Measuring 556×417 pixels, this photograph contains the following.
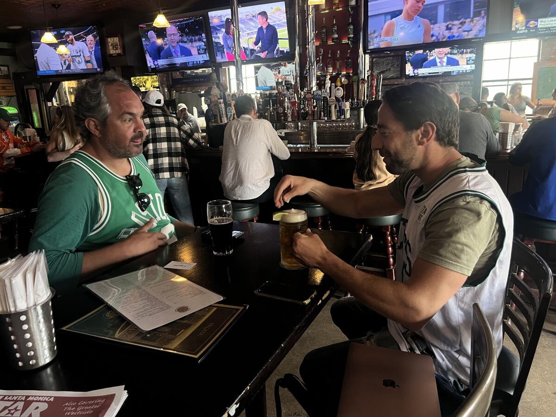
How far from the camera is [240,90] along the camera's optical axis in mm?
4969

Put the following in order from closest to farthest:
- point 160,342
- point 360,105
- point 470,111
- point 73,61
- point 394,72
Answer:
point 160,342, point 470,111, point 360,105, point 394,72, point 73,61

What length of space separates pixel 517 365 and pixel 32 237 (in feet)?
6.03

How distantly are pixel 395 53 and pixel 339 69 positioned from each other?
45.8 inches

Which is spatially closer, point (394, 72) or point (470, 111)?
point (470, 111)

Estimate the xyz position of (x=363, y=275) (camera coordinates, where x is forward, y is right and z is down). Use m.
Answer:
(1.26, 0.28, 0.22)

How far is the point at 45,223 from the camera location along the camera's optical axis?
151 cm

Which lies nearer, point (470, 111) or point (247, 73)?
point (470, 111)

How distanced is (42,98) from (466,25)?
10873 millimetres

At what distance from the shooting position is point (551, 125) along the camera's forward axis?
9.07ft

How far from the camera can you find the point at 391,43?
6121mm

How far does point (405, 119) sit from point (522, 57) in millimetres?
6991

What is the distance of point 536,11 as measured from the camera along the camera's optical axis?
19.2 feet

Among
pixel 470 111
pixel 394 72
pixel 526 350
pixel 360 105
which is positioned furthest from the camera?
pixel 394 72

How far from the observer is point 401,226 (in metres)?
1.72

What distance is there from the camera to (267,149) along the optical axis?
3.74 metres

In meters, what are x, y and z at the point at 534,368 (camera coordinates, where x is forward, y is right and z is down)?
(2.34, 1.54, 0.96)

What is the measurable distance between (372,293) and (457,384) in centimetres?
47

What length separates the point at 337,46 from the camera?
22.5ft

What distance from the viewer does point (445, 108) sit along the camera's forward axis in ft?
4.62

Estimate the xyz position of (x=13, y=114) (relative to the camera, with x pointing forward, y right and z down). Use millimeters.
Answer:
(11250, -7650, -2716)

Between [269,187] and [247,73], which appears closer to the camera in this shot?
[269,187]

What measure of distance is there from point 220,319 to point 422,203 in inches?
33.0
